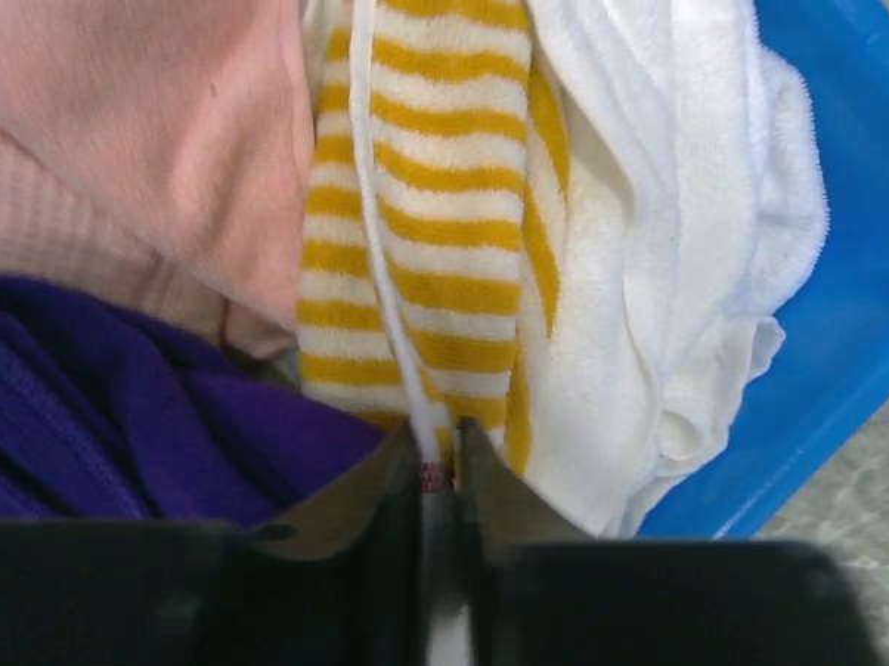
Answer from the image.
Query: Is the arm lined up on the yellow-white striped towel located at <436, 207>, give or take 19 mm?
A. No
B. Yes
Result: A
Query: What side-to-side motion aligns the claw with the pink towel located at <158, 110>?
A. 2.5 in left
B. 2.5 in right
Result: A
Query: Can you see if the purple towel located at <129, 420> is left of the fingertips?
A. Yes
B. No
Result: A
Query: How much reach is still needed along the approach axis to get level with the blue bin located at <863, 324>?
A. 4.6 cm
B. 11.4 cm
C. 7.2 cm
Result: C
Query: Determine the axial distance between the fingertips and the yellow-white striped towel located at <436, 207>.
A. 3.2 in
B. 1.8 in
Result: B
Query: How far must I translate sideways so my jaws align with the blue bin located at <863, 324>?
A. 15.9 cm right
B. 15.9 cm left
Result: A
